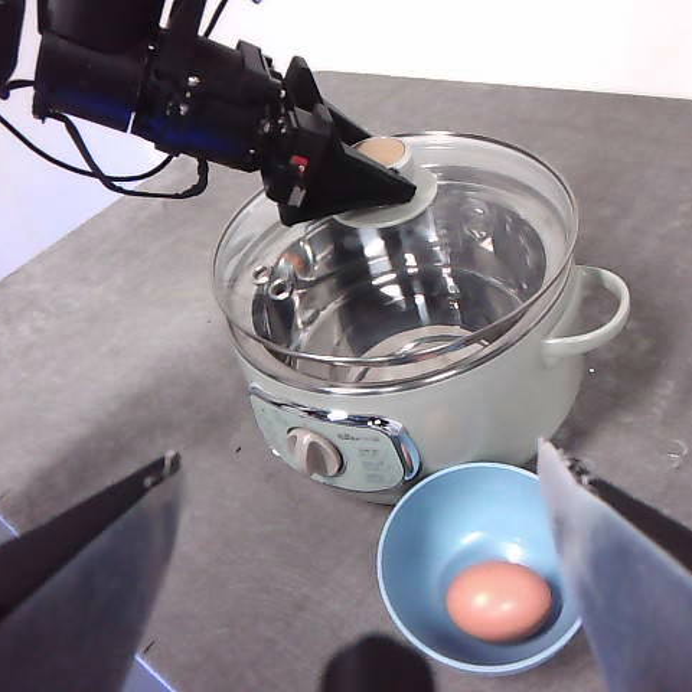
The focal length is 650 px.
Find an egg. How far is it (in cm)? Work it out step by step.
Position in the image: (500, 600)
Edge pixels: (446, 601), (552, 601)
Span in pixels = 552 - 446 = 106 px
Actual span ≈ 5.9 cm
Distance = focal length × actual span / span in pixels = 650 × 5.9 / 106 = 36.2 cm
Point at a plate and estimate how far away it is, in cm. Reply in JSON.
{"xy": [414, 541], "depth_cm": 40.0}
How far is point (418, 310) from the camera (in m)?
0.529
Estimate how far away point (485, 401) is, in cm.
37.3
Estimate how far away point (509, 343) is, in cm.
36.0
